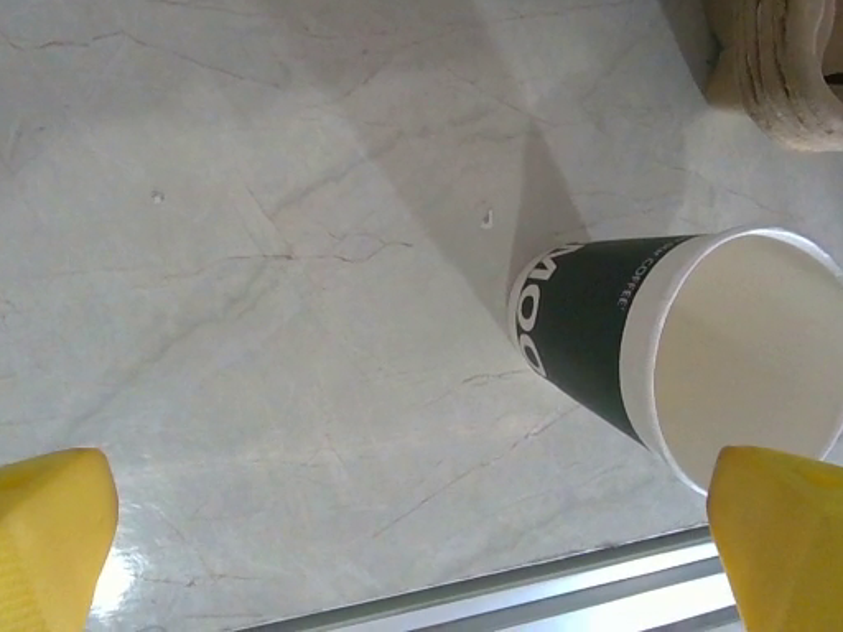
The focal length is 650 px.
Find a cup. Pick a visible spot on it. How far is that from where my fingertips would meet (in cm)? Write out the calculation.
Where the fingertips would meet: at (411, 483), depth ≈ 9.3 cm
Cup: at (708, 343), depth ≈ 24.8 cm
Forward = object depth - fingertip depth = 24.8 - 9.3 = 15.5 cm
Right of the fingertips ≈ 11.6 cm
Down from the fingertips ≈ 0.5 cm
Total distance = √(forward² + right² + down²) = √(15.5² + 11.6² + 0.5²) = 19.4 cm
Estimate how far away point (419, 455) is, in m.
0.281
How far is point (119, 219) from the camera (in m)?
0.237
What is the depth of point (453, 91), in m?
0.278
